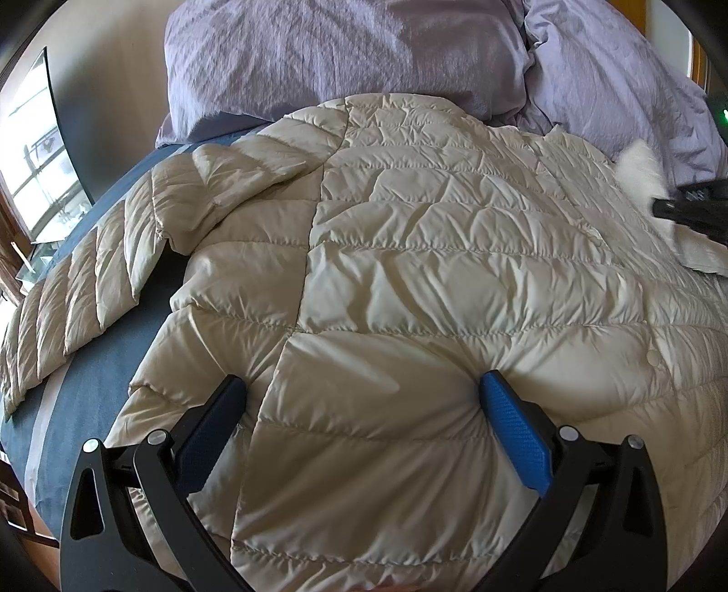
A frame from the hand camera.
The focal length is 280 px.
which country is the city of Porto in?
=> Portugal
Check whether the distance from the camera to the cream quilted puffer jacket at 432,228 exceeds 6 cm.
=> yes
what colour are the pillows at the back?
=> pale lavender-grey
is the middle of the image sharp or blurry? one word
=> sharp
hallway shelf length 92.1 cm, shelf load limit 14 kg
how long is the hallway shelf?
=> 92.1 cm
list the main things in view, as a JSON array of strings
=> ["quilted jacket", "pillows", "bed", "gripper fingers", "window"]
